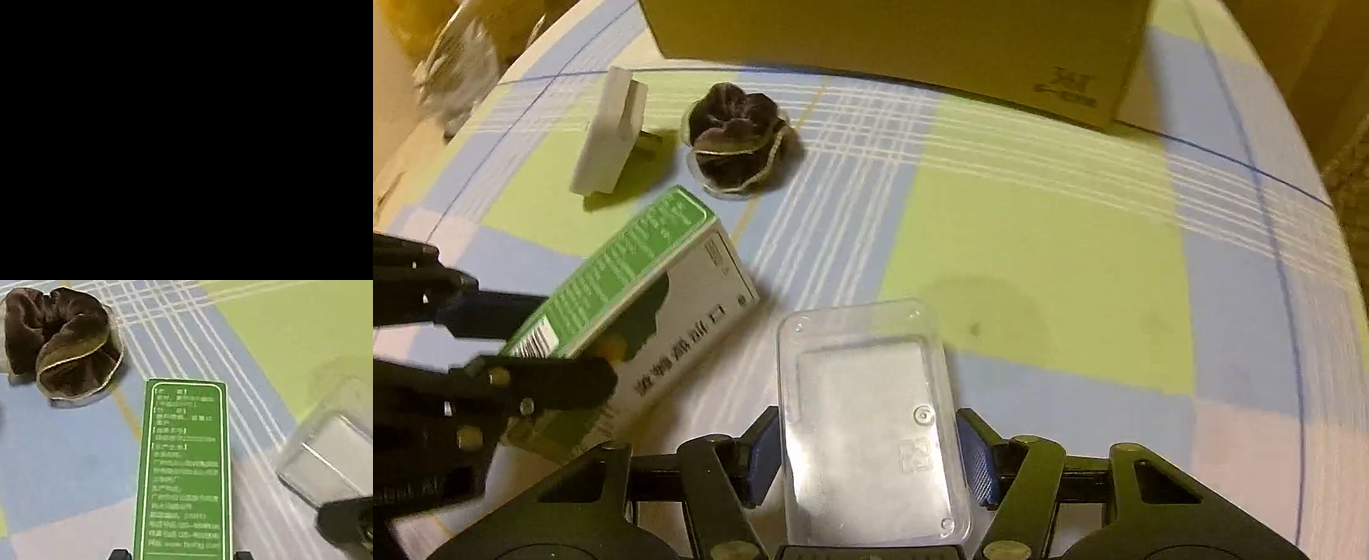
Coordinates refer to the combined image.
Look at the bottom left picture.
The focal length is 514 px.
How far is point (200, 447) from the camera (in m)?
0.17
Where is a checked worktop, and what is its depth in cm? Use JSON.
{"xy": [342, 312], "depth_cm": 30.1}
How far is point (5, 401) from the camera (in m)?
0.24
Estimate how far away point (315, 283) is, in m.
0.31
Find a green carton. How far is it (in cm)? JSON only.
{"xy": [181, 525], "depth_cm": 14.8}
